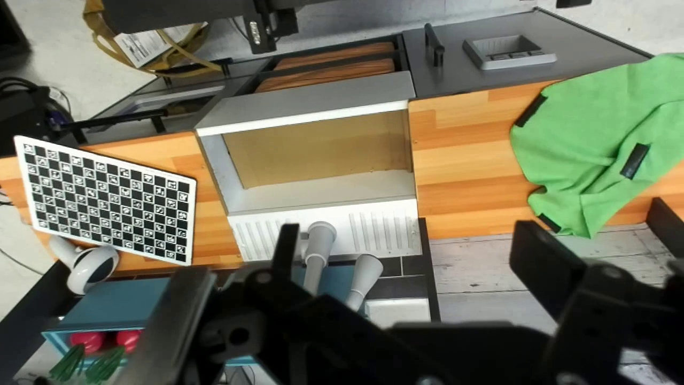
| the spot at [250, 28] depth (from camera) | 359 millimeters. |
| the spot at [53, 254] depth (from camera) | 789 millimeters. |
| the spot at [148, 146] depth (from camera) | 669 millimeters. |
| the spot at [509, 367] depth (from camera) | 82 millimeters. |
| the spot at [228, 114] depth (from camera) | 697 millimeters. |
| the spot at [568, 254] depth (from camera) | 128 millimeters. |
